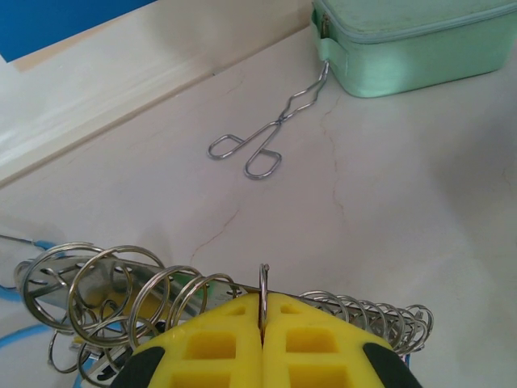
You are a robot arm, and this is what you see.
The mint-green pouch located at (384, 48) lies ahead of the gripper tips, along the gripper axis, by 34.9 cm.
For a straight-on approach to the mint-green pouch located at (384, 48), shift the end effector 14.7 cm to the right and 6.5 cm up.
